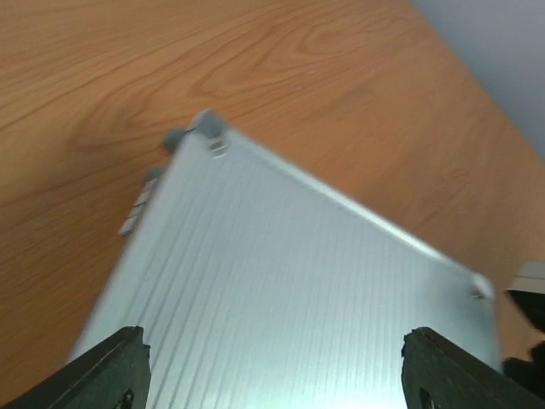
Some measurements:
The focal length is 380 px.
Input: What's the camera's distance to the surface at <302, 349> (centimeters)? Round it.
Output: ~15 cm
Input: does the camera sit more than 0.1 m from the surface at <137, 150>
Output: yes
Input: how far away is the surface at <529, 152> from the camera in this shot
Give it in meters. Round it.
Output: ~0.59 m
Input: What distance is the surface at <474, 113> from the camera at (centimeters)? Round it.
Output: ~54 cm
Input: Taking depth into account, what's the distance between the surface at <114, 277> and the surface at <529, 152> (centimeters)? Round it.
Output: ~66 cm
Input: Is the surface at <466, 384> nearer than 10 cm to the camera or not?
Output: yes
